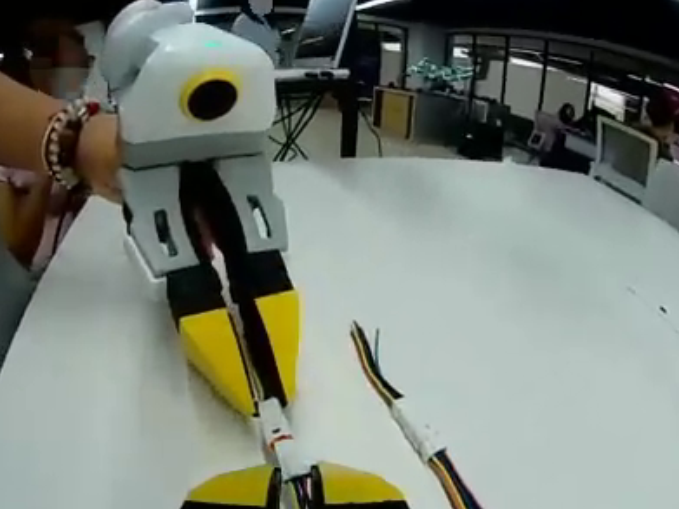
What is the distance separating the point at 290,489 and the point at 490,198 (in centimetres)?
50.1

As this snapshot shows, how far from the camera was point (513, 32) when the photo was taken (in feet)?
14.734

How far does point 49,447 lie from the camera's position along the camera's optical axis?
0.124 m

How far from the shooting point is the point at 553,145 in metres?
3.956

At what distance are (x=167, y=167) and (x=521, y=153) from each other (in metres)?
5.173

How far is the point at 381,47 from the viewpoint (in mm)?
5435

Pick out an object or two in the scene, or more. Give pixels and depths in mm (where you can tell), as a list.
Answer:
- joined connector (278,435): 133 mm
- spare cable (428,445)

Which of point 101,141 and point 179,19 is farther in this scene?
point 101,141

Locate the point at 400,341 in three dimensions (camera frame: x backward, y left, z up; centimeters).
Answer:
(-22.6, -3.9, -5.4)

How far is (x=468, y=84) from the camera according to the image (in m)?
4.877

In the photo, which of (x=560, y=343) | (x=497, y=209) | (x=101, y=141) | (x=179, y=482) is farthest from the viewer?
(x=497, y=209)

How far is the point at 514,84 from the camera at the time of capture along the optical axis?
15.619ft

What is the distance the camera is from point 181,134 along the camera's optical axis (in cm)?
15.1

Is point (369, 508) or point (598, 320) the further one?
point (598, 320)

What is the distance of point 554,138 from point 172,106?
495.3 cm

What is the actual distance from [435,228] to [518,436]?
25.8 cm

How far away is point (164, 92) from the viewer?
132mm

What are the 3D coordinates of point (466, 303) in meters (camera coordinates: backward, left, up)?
(-0.271, -0.098, -0.035)
